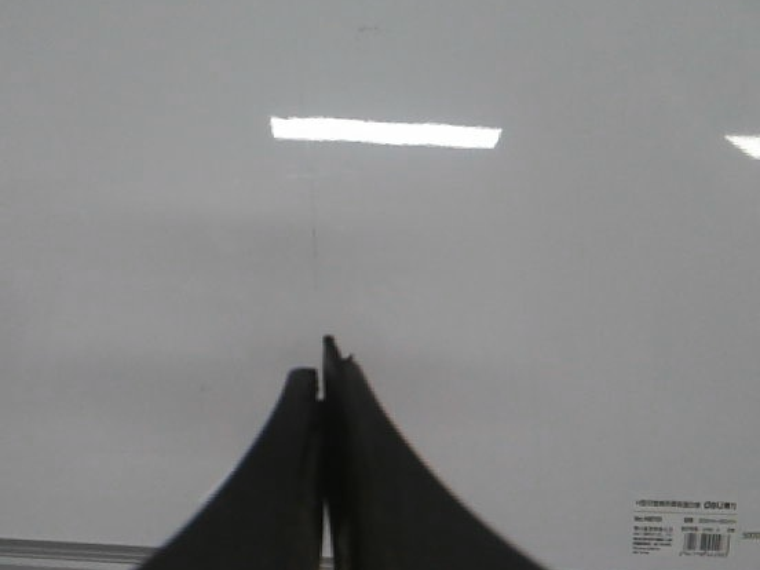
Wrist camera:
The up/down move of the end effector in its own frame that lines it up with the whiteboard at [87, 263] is 5.5 cm down.
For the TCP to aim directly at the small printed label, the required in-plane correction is 17.5 cm to the right and 17.4 cm down.
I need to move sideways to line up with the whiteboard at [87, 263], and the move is 11.1 cm to the left.
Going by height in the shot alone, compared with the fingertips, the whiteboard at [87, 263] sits higher.
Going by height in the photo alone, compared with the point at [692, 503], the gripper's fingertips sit higher.
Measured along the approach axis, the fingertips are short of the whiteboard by 19.4 cm.
